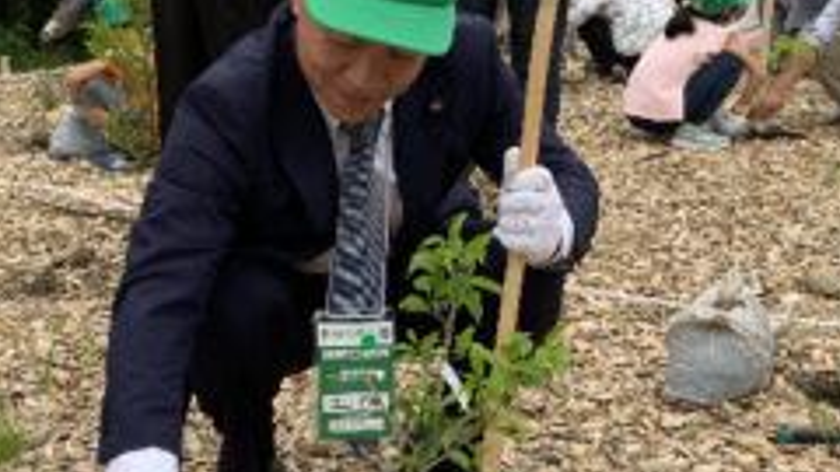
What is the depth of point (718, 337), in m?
3.217
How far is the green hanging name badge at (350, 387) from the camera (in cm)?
202.3
